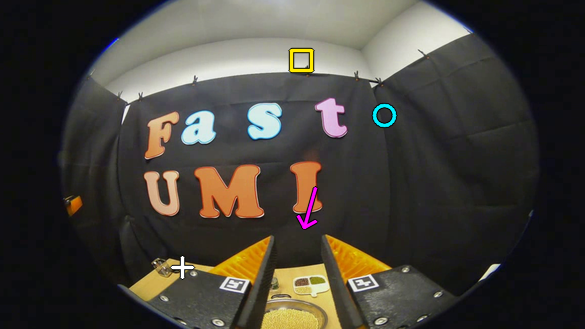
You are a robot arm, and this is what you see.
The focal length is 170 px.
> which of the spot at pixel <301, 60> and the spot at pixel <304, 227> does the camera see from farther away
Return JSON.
{"result": "spot at pixel <301, 60>"}
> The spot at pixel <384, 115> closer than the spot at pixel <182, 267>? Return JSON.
{"result": false}
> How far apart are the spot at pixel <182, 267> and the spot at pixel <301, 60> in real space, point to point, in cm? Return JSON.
{"result_cm": 231.0}
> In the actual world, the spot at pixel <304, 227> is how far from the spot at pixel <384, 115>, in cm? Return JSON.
{"result_cm": 96.4}
